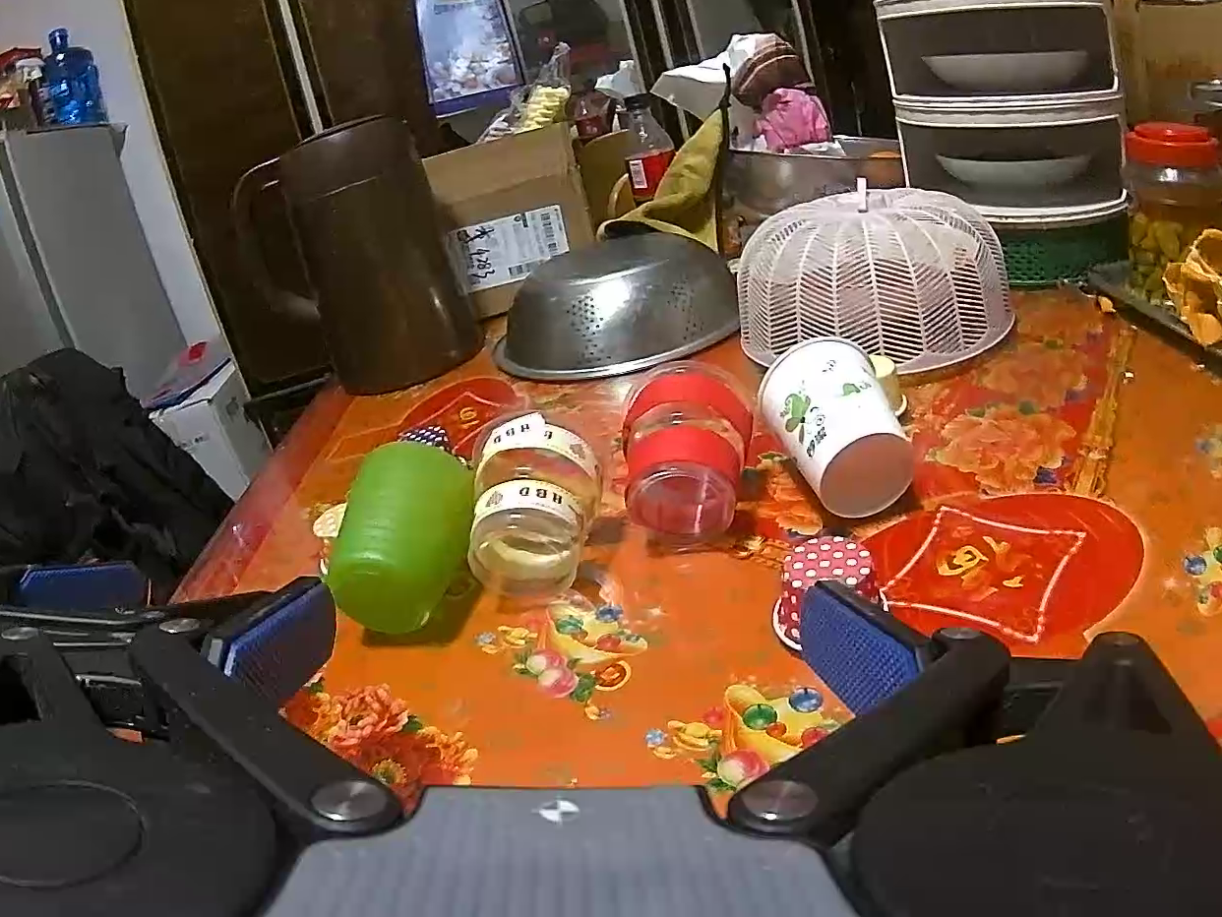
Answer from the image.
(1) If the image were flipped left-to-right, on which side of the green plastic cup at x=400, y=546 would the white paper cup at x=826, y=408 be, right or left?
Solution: left
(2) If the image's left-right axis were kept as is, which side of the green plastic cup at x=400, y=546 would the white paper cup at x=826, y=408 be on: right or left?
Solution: right
